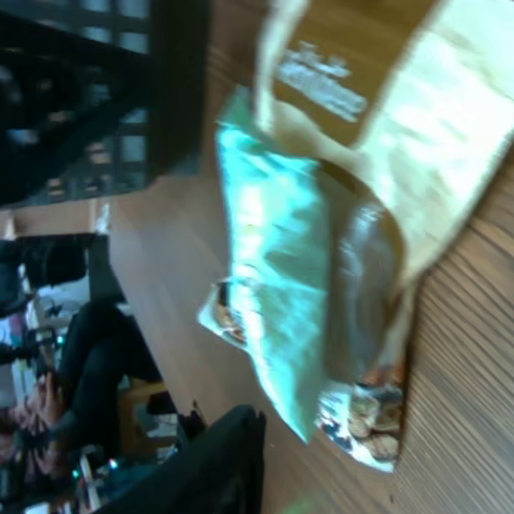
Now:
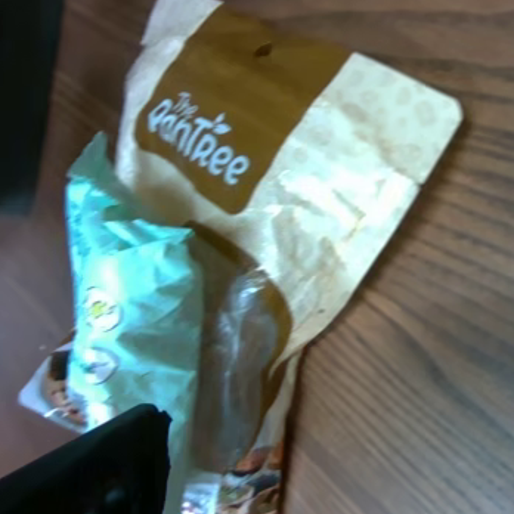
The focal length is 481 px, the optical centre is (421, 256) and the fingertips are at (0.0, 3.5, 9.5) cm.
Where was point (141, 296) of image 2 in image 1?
[279, 219]
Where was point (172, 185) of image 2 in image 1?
[302, 129]
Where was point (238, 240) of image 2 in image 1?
[358, 172]
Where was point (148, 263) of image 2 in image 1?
[283, 190]
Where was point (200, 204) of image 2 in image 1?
[325, 143]
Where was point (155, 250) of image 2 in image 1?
[289, 179]
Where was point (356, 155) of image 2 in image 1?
[461, 84]
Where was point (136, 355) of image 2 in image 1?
[279, 272]
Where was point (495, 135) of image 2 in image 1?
out of view
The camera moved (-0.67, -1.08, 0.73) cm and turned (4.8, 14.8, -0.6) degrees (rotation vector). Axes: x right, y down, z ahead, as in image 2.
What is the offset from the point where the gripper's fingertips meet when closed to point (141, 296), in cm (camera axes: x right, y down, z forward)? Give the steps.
In image 1: (279, 219)
Lens distortion: small
With the camera's turn undone = (279, 219) rotated by (-4.8, -14.8, 0.6) degrees = (130, 255)
Shift in y = 255 - 296 = -41 px
Pixels from centre = 255 - 256 = -1 px
Depth = (focal length * move down - pixels from centre * move ahead) / shift = (481 * (-1.08) - (-1) * 0.73) / (-41) = (-519.48 - (-0.73)) / (-41) = -518.75 / (-41) = 12.7 cm
Right of the camera = (x - centre x) * depth / focal length = (141 - 421) * 12.7 / 481 = -7.4 cm
Down from the camera = (y - centre y) * depth / focal length = (296 - 256) * 12.7 / 481 = 1.1 cm
Offset = (right, down, depth) - fingertips = (-7.4, 1.1, 12.7) - (0.0, 3.5, 9.5) = (-7.4, -2.4, 3.2) cm
Would the fingertips close on that exact spot? no
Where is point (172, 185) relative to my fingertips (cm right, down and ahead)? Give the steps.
In image 1: (302, 129)
Lens distortion: small
With the camera's turn undone = (302, 129) rotated by (-4.8, -14.8, 0.6) degrees = (163, 159)
Shift in y = 159 - 185 = -26 px
Pixels from centre = 159 - 256 = -97 px
Depth = (focal length * move down - pixels from centre * move ahead) / shift = (481 * (-1.08) - (-97) * 0.73) / (-26) = (-519.48 - (-70.81)) / (-26) = -448.67 / (-26) = 17.3 cm
Right of the camera = (x - centre x) * depth / focal length = (172 - 421) * 17.3 / 481 = -9.0 cm
Down from the camera = (y - centre y) * depth / focal length = (185 - 256) * 17.3 / 481 = -2.6 cm
Offset = (right, down, depth) - fingertips = (-9.0, -2.6, 17.3) - (0.0, 3.5, 9.5) = (-9.0, -6.1, 7.8) cm
Would the fingertips close on that exact spot? no
